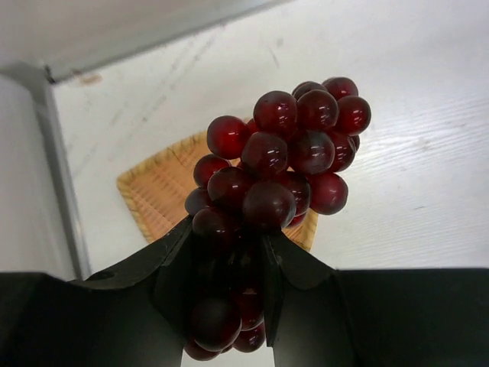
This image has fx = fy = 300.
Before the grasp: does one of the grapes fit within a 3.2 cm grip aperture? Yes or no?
Yes.
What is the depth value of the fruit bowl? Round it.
34 cm.
